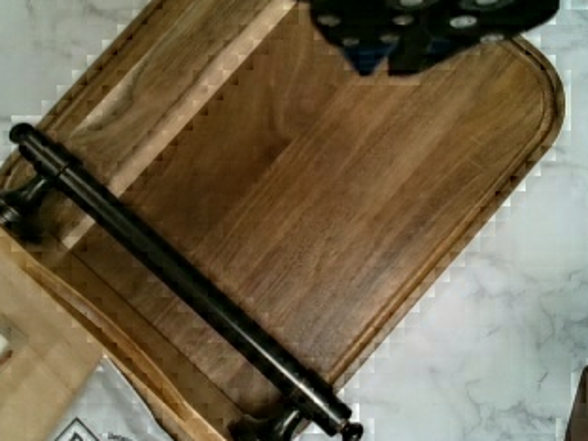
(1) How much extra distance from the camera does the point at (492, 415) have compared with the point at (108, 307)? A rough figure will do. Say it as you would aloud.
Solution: six centimetres
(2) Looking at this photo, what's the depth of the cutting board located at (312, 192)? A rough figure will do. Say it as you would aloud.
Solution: forty-five centimetres
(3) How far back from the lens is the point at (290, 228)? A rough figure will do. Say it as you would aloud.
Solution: forty-five centimetres
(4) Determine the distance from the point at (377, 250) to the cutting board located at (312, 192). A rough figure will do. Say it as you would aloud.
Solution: seven centimetres
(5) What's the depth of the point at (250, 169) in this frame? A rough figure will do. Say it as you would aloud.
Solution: forty-five centimetres
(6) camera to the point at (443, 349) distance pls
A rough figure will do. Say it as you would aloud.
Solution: forty-five centimetres
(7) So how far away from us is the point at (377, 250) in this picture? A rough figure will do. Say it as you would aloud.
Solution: forty-four centimetres
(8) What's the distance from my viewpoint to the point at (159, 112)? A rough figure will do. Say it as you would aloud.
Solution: forty-six centimetres
